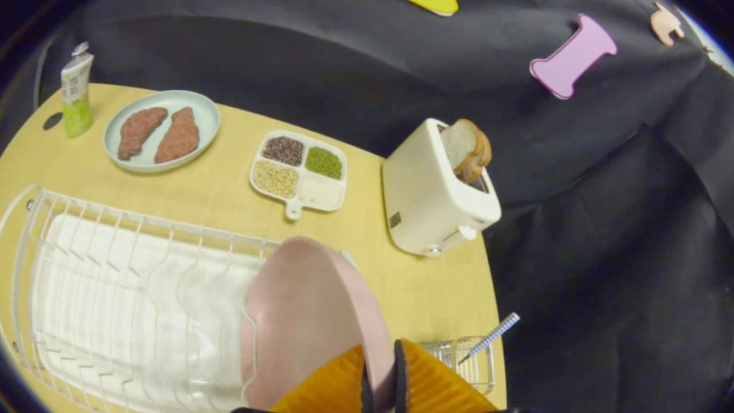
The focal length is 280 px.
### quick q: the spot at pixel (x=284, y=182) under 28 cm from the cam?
No.

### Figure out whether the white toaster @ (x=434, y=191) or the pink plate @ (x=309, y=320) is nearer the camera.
The pink plate.

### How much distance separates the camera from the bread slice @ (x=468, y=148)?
Approx. 40.9 cm.

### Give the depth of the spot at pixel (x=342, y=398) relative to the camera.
Approx. 7.8 cm.

